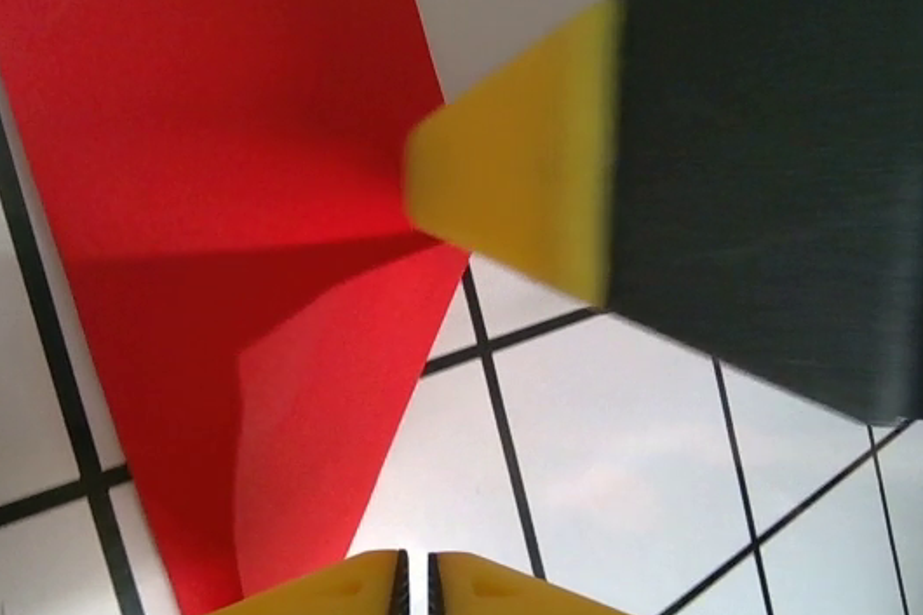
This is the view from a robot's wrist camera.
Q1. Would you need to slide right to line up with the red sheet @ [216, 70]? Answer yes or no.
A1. no

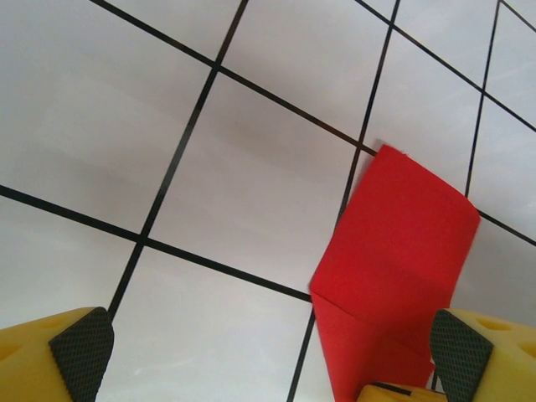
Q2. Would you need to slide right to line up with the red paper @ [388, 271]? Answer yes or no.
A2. yes

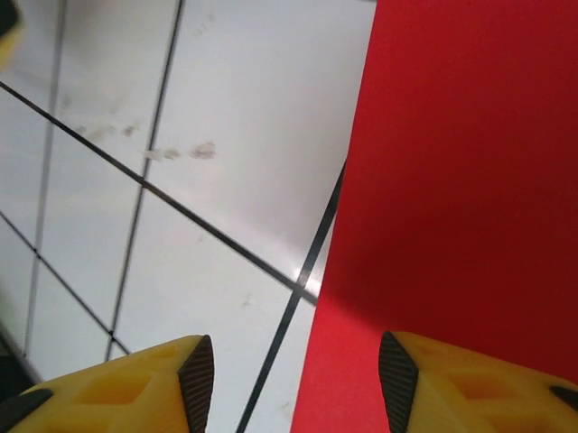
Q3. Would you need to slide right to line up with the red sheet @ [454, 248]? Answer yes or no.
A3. yes

